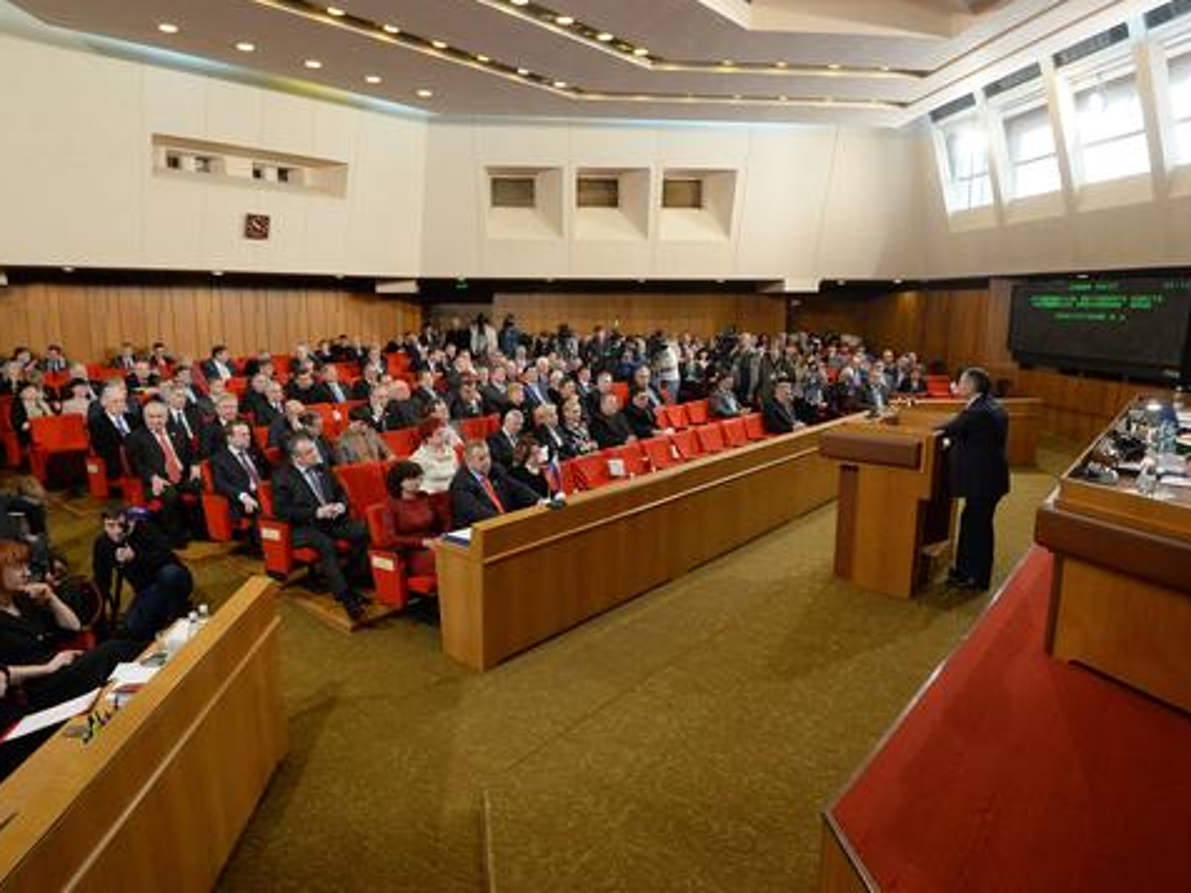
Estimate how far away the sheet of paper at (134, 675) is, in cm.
259.2
